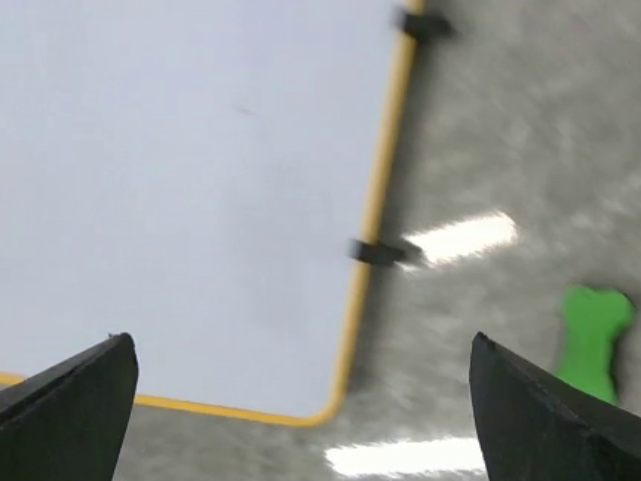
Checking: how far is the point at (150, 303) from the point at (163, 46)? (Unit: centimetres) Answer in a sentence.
As the crow flies, the point at (150, 303) to the point at (163, 46) is 16.4 cm.

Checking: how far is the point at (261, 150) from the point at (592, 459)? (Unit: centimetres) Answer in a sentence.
As the crow flies, the point at (261, 150) to the point at (592, 459) is 32.5 cm.

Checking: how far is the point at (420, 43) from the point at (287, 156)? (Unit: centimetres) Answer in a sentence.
As the crow flies, the point at (420, 43) to the point at (287, 156) is 11.7 cm.

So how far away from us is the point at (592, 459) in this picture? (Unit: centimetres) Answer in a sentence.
From the viewpoint of this photo, the point at (592, 459) is 8.0 cm away.

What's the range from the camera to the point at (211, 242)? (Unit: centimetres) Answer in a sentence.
From the lens, the point at (211, 242) is about 38.7 cm away.

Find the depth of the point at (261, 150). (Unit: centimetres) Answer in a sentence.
From the lens, the point at (261, 150) is about 38.3 cm away.

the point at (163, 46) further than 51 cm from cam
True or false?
False

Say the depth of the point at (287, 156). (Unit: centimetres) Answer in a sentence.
The point at (287, 156) is at a depth of 38.5 cm.

